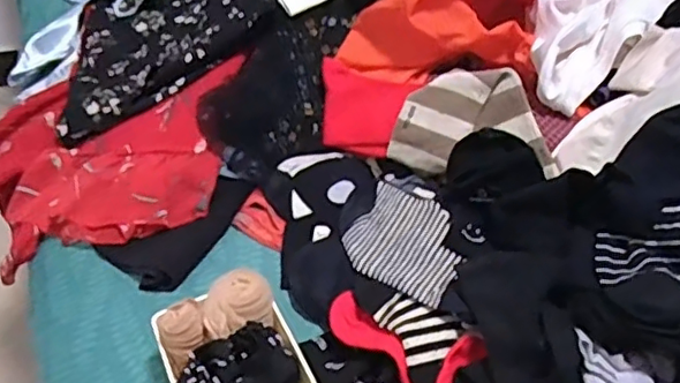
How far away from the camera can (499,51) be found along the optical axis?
655mm

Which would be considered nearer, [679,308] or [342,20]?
[679,308]

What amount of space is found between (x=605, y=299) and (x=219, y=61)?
0.447 m

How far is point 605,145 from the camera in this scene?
0.557 metres

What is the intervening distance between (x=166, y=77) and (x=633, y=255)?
0.484 m

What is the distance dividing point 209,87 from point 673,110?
0.431 m

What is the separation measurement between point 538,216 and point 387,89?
8.93 inches

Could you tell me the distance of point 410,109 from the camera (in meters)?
0.620

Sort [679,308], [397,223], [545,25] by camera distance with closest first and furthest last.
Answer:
1. [679,308]
2. [397,223]
3. [545,25]

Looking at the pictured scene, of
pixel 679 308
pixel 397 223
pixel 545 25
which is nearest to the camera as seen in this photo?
pixel 679 308

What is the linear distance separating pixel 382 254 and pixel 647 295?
21.1 centimetres

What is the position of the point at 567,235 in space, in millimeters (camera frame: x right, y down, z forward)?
(175, 34, 509)

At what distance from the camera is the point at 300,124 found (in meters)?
0.688

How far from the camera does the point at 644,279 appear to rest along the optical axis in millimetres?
465

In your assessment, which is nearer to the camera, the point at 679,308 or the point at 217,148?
the point at 679,308

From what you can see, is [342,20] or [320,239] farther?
[342,20]

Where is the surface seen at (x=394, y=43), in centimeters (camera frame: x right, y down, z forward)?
(5.6, -15.0, 67.4)

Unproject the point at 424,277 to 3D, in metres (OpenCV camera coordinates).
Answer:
(0.070, 0.071, 0.545)

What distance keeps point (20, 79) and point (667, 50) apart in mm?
752

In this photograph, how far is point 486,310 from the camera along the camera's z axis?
0.492 meters

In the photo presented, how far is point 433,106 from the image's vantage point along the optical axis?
0.606 m

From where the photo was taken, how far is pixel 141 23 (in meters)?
0.776

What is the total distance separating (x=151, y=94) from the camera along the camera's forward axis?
701mm
